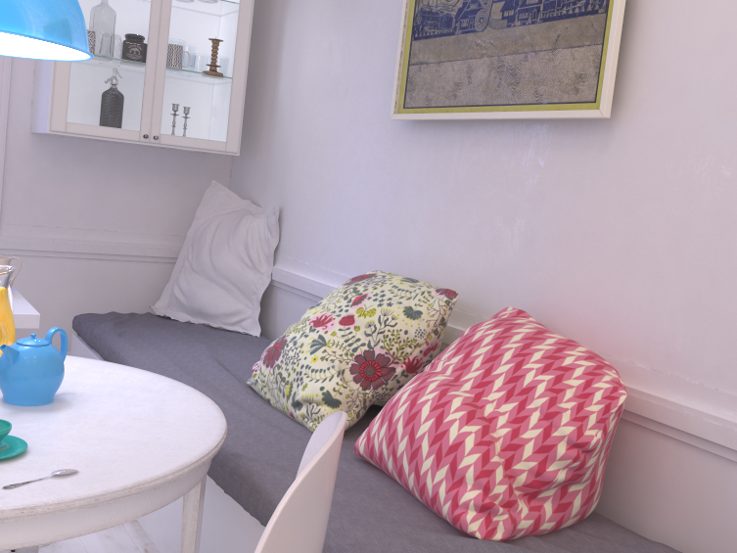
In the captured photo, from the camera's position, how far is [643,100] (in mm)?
2052

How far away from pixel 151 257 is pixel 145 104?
813 mm

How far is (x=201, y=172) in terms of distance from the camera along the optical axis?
419 centimetres

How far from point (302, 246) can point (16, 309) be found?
3.73 feet

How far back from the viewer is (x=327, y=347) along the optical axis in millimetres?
2456

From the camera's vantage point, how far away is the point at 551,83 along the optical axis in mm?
2233

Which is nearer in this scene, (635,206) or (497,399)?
(497,399)

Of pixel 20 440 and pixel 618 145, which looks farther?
pixel 618 145

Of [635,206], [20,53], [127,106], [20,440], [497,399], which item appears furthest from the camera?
[127,106]

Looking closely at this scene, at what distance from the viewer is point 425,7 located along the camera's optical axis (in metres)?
2.74

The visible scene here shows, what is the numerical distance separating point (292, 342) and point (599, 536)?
1058 mm

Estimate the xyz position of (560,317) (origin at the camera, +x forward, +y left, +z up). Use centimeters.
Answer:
(227, -50, -11)

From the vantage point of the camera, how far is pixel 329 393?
2.36 m

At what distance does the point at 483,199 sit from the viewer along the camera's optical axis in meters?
2.56

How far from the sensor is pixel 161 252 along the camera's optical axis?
4.12 meters

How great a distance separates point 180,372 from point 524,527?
1457 mm

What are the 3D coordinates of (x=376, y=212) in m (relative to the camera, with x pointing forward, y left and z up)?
(3.07, -0.03, 0.23)

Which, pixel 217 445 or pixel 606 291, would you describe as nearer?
pixel 217 445

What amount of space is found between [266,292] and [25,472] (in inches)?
93.8

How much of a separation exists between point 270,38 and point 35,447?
271cm

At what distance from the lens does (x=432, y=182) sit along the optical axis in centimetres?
279

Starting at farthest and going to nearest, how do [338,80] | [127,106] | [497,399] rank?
[127,106]
[338,80]
[497,399]

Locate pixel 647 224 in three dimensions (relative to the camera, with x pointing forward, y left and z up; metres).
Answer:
(2.03, -0.65, 0.12)
